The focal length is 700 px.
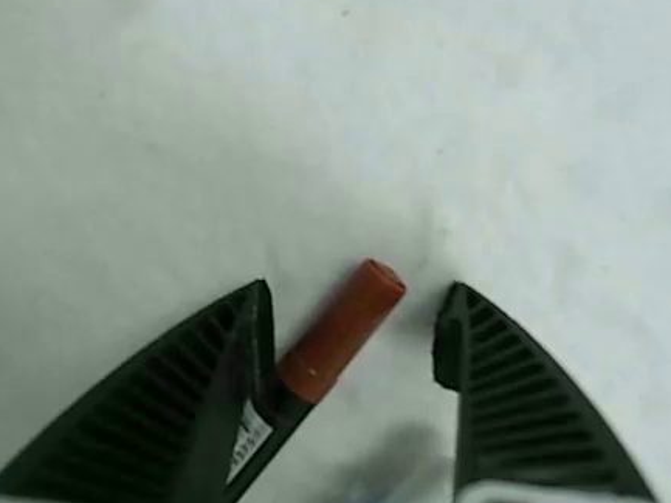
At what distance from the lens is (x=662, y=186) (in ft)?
0.421

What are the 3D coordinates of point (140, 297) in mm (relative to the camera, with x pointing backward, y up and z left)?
(-140, -9, 39)

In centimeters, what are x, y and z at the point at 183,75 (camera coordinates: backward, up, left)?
(-12.9, 3.3, 2.9)

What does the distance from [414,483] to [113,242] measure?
0.076 m

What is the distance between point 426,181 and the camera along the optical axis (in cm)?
13.1

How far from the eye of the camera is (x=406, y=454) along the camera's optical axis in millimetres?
143

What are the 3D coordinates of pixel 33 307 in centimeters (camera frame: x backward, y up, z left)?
(-14.2, -1.1, 6.2)

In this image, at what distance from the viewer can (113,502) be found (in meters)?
0.083

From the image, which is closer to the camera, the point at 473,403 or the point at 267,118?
the point at 473,403

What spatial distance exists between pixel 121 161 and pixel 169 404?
0.054m

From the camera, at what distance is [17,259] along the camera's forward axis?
0.139 metres

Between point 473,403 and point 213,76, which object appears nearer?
point 473,403

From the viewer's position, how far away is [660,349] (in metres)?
0.135

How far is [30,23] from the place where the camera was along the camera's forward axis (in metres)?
0.129

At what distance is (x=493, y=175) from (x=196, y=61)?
2.34 inches

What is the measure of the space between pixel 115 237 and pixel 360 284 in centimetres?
4.9

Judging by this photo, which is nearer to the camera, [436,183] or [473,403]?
[473,403]

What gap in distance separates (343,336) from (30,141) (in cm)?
7.2

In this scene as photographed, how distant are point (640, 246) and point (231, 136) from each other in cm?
7.9

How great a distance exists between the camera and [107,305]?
14.0 centimetres

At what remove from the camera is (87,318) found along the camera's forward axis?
0.141 m
